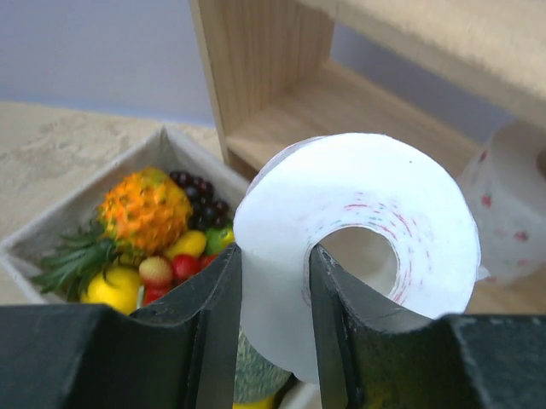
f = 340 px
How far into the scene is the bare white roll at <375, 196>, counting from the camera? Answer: 134 millimetres
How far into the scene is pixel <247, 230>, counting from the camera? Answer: 138 millimetres
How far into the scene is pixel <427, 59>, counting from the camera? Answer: 162 millimetres
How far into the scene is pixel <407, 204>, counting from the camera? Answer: 135 millimetres
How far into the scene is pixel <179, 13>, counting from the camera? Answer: 501 millimetres
